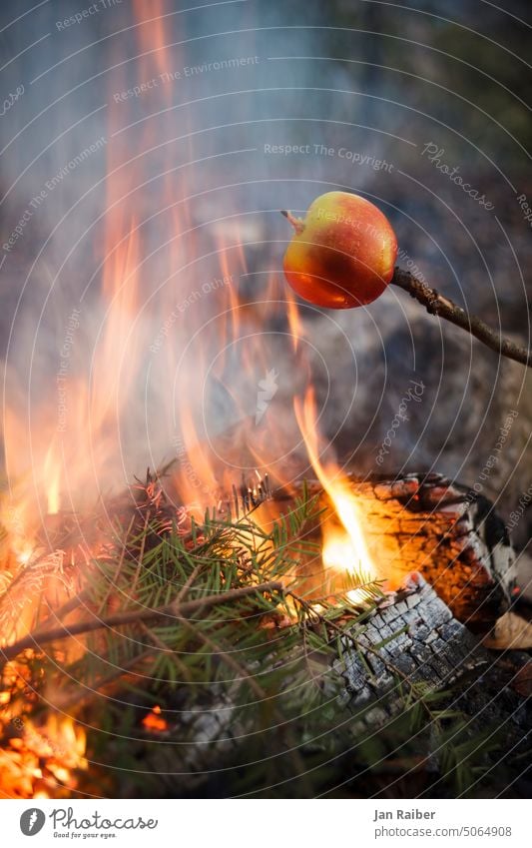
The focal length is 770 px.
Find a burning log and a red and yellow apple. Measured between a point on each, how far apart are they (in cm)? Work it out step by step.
Burning log: pixel (440, 541), depth ≈ 49.4 cm
Red and yellow apple: pixel (340, 252), depth ≈ 47.3 cm
Gap across the image ≈ 19.3 cm
Depth gap = 49.4 - 47.3 = 2.1 cm
Distance = √(gap across the image² + depth gap²) = √(19.3² + 2.1²) = 19.4 cm
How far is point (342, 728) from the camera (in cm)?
37.5
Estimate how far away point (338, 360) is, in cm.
56.1
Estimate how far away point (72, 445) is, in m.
0.495
